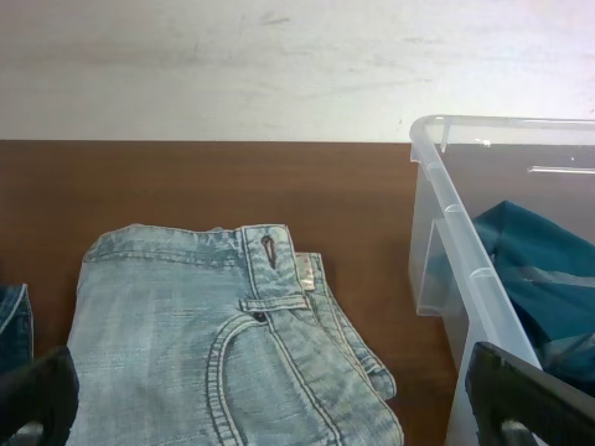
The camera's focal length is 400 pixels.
From the tips of the fingers, how far forward along the approach axis is the container at [580, 171] in inches?
9.2 in along the approach axis.

Estimate the left/right move needed to align the gripper with the container at [580, 171]. In inches, please.
Close to 9.6 in right.

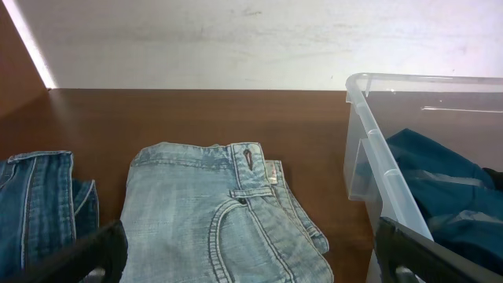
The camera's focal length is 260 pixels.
From the tips of the fingers, how far forward along the approach axis is the container at [448, 107] in inches?
9.2 in along the approach axis.

Estimate the left/right move needed to align the gripper with the dark garment at [48, 201]. In inches, please.
Close to 8.3 in left.

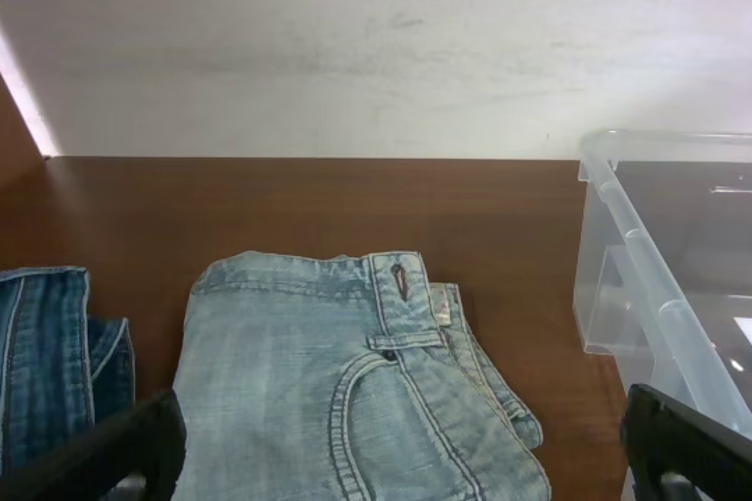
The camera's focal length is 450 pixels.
From the tips of the fingers, how far forward along the approach axis is the dark garment at [48, 376] in inches?
4.9 in along the approach axis.

Estimate the left/right move needed to align the gripper with the container at [713, 298]. In inches, please.
Close to 9.8 in right.

